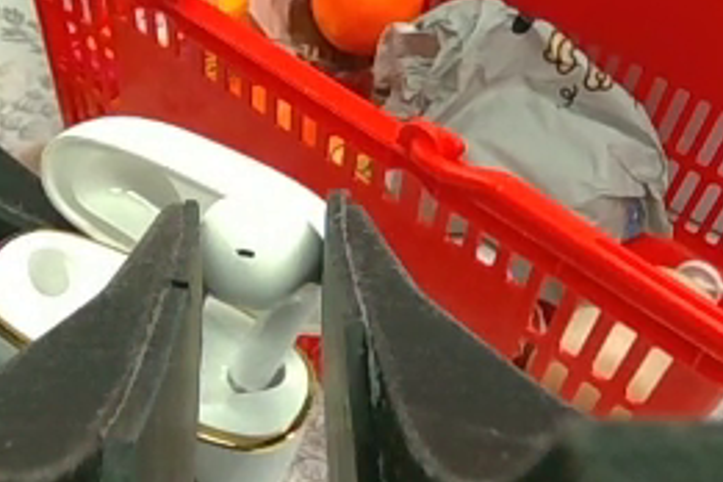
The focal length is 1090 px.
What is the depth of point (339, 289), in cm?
11.6
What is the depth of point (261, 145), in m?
0.519
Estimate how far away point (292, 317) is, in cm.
15.8
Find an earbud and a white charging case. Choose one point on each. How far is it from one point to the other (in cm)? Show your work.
Earbud: pixel (259, 250), depth ≈ 15.2 cm
White charging case: pixel (112, 173), depth ≈ 16.5 cm
Difference across the image ≈ 2.5 cm
Depth difference = 16.5 - 15.2 = 1.3 cm
Total distance = √(difference across the image² + depth difference²) = √(2.5² + 1.3²) = 2.8 cm
